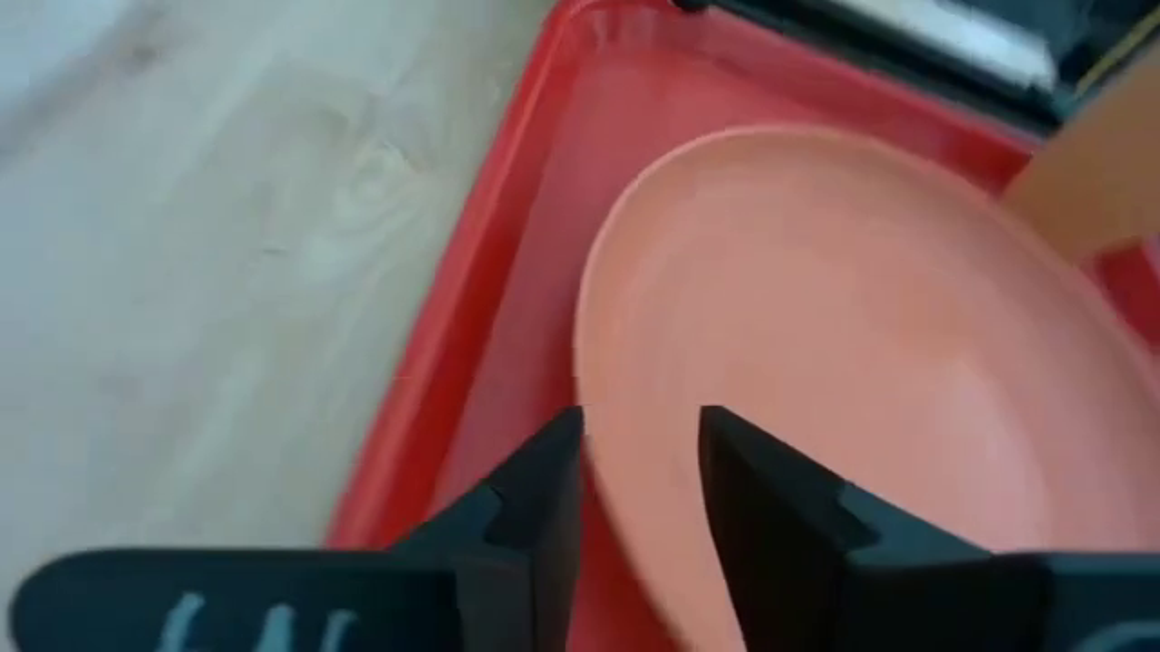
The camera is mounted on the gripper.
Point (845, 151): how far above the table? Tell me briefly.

Point (845, 151) is 3.4 centimeters above the table.

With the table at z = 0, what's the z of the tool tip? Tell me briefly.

To bring its tips level with the table, the hand must descend 8.1 centimeters.

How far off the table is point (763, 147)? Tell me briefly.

Measured up from the table, point (763, 147) is at 3.2 centimeters.

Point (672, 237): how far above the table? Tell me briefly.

Measured up from the table, point (672, 237) is at 1.8 centimeters.

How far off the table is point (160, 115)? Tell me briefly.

Relative to the table, the height of point (160, 115) is 0.0 centimeters.

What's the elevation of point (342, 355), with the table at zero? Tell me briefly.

Relative to the table, the height of point (342, 355) is 0.0 centimeters.

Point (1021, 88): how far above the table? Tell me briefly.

Measured up from the table, point (1021, 88) is at 1.7 centimeters.

